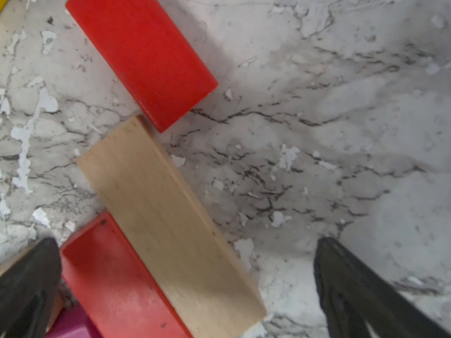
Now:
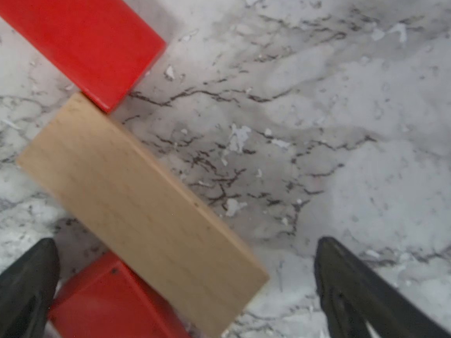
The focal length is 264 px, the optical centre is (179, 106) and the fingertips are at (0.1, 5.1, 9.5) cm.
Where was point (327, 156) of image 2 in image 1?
[373, 181]
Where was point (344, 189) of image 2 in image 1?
[389, 214]
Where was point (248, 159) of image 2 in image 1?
[296, 177]
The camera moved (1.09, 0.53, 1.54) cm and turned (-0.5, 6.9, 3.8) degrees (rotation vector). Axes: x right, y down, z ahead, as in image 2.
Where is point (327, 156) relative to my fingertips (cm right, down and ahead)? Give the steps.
In image 1: (373, 181)
Lens distortion: small
With the camera's turn undone = (373, 181) rotated by (0.5, -6.9, -3.8) degrees = (331, 162)
Parallax in y = 162 − 156 = 6 px, too small to triangulate
Estimated depth ≈ 10.8 cm
Right of the camera ≈ 6.1 cm
Down from the camera ≈ 1.9 cm
Offset = (right, down, depth) − fingertips = (6.1, 1.9, 10.8) − (0.1, 5.1, 9.5) = (6.0, -3.2, 1.3) cm
Between the fingers? no
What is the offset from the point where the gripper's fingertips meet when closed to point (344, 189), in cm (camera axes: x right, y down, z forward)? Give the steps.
In image 1: (389, 214)
Lens distortion: small
With the camera's turn undone = (389, 214) rotated by (0.5, -6.9, -3.8) degrees = (347, 191)
Parallax in x = 347 − 344 = 3 px, too small to triangulate
Estimated depth ≈ 10.9 cm
Right of the camera ≈ 6.8 cm
Down from the camera ≈ 3.2 cm
Offset = (right, down, depth) − fingertips = (6.8, 3.2, 10.9) − (0.1, 5.1, 9.5) = (6.7, -1.9, 1.4) cm
Between the fingers? no
